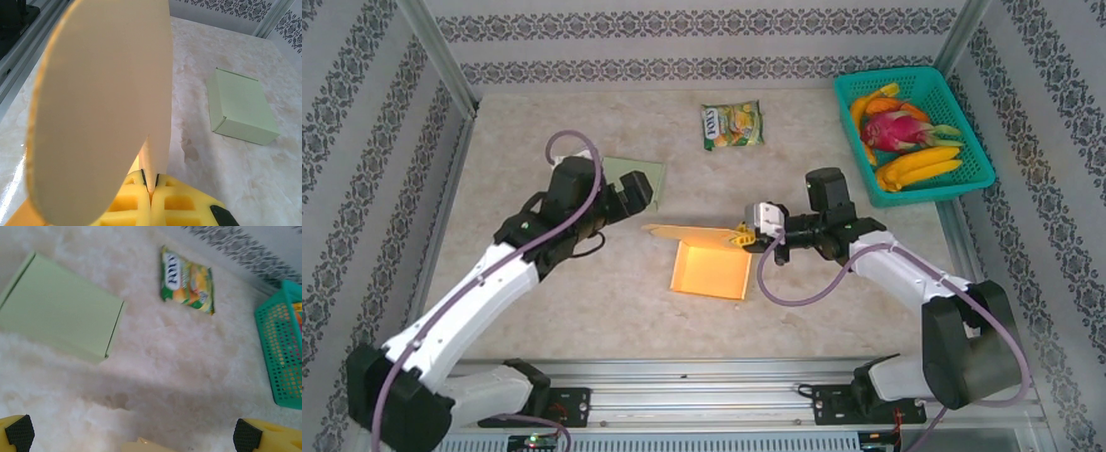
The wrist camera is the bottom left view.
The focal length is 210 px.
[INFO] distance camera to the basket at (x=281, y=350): 52 centimeters
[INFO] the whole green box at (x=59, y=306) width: 15 centimeters
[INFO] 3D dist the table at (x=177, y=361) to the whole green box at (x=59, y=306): 24 centimeters
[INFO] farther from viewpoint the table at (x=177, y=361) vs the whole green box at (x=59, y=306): The table
